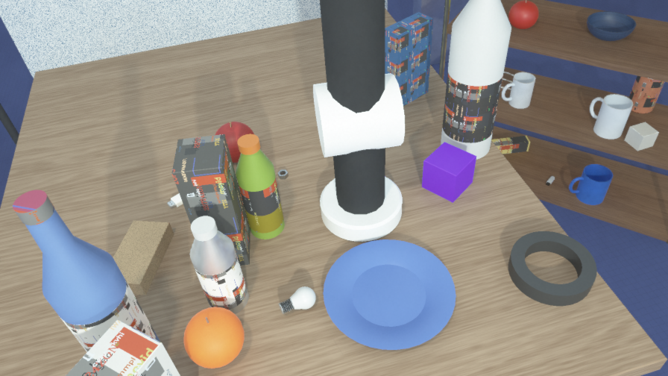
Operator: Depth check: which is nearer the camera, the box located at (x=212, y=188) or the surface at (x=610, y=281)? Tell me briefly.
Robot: It looks like the box located at (x=212, y=188) is nearer.
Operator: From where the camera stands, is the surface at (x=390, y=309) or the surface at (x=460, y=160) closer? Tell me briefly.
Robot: I'd say the surface at (x=390, y=309).
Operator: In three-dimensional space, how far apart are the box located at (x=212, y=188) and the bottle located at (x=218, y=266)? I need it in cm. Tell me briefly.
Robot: About 10.2 centimeters apart.
